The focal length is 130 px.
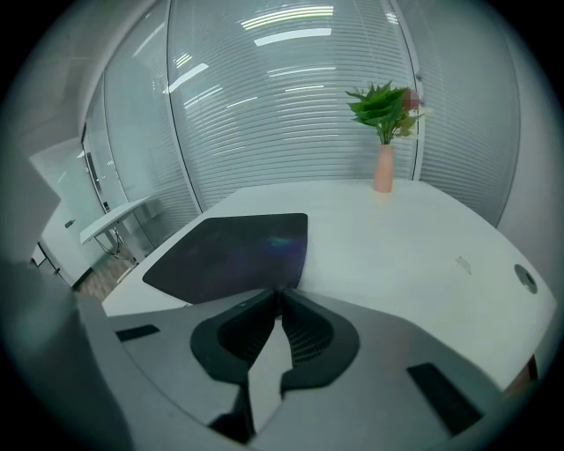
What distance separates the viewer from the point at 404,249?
0.150m

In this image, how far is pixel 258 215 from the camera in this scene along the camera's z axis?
0.302 m

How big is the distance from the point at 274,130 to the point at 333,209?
1.339 ft

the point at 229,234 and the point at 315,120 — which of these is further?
the point at 315,120

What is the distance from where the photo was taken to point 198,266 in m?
0.179

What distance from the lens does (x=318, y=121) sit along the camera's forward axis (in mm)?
418

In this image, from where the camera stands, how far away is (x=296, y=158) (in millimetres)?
508

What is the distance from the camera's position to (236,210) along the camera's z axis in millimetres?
350

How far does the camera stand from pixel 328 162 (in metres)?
0.485

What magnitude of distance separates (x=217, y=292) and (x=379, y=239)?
0.793 feet

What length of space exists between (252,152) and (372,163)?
1.634ft

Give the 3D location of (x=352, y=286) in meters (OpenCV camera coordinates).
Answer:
(0.077, 0.071, 0.126)

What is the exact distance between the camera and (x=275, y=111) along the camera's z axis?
428 mm

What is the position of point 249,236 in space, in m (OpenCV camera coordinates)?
(-0.054, 0.026, 0.229)

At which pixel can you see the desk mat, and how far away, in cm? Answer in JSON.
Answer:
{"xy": [229, 251], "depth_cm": 20.1}

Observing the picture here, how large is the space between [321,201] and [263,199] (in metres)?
0.172

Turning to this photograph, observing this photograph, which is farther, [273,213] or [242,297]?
[273,213]
